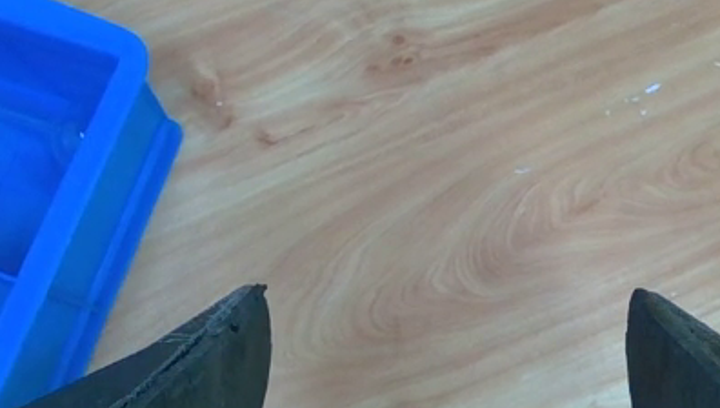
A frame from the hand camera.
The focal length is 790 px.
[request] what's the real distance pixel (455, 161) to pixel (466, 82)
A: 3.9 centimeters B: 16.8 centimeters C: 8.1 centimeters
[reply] A
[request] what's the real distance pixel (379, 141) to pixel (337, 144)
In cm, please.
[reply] 1.9 centimeters.
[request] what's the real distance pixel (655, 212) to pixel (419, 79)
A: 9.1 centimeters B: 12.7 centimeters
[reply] B
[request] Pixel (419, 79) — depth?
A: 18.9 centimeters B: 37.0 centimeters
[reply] B
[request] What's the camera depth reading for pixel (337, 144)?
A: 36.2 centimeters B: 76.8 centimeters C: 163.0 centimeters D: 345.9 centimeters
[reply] A
